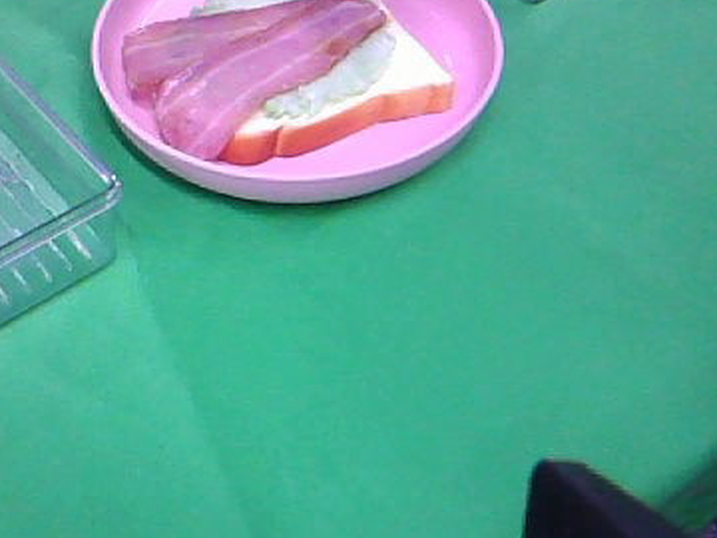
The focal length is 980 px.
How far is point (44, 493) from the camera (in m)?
0.390
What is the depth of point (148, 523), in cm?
38.1
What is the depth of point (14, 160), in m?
0.504
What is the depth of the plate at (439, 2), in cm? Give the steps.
Real size: about 20.8 cm
Opposite edges: (92, 59), (502, 59)
Apparent size = 502 - 92 = 410 px
Distance from the camera = focal length * real size / apparent size = 980 * 20.8 / 410 = 49.7 cm
